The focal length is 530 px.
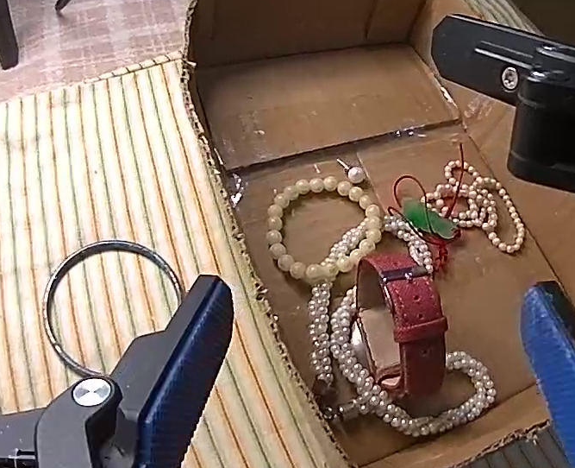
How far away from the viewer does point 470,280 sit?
0.266m

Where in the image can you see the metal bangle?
[113, 306]

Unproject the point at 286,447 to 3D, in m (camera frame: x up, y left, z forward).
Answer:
(-0.095, 0.003, 0.223)

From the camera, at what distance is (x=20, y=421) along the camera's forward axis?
8.1cm

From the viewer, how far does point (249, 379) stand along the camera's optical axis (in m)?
0.236

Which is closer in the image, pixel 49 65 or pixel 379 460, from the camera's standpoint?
pixel 379 460

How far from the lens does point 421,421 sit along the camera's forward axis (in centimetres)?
22.0

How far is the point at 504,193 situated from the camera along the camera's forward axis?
0.972 ft

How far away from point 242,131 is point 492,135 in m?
0.149

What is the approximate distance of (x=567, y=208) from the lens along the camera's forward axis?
0.847ft

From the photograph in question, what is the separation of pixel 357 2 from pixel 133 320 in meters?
0.233

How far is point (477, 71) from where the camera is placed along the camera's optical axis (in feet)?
0.405

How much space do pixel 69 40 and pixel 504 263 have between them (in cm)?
31.2

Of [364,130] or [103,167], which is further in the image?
[364,130]

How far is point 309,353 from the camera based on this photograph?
9.39 inches

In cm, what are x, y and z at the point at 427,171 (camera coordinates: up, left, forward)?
(3.6, -8.1, 30.0)

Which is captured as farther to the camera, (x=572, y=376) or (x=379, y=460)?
(x=379, y=460)

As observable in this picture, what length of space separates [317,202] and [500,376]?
5.13 inches
